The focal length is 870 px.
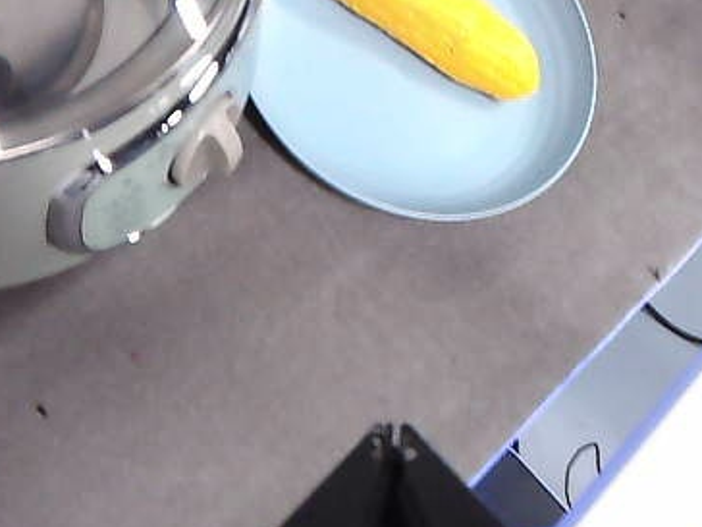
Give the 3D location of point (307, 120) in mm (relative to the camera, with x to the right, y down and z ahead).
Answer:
(-22, -72, 442)

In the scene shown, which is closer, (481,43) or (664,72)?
(481,43)

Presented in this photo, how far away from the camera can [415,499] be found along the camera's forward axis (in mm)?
103

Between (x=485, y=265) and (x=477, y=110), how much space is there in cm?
8.6

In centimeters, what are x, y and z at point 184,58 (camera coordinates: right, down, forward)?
(-5.7, -7.0, 30.3)

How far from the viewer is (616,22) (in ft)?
1.706

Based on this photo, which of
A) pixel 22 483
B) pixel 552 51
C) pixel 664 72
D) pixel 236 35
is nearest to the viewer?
pixel 236 35

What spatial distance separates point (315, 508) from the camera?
0.101 meters

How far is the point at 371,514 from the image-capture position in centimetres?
10.3

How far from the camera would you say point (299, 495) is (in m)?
0.390

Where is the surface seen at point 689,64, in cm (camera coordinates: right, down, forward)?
(20.5, -12.0, 52.4)

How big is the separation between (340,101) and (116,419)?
0.627 feet

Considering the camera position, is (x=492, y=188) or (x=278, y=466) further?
(x=492, y=188)

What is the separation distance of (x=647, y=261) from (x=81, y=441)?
0.301 meters

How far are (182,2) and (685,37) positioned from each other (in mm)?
345

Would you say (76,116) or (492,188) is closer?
(76,116)

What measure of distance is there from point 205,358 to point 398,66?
0.186m

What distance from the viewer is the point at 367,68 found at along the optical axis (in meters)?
0.461

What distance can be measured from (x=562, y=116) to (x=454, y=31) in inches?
2.99

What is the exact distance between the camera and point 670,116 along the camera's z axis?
50.8cm

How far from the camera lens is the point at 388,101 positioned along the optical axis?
1.505 ft

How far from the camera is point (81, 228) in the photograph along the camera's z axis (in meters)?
0.320

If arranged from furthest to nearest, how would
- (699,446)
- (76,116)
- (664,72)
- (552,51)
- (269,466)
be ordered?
(664,72), (552,51), (699,446), (269,466), (76,116)
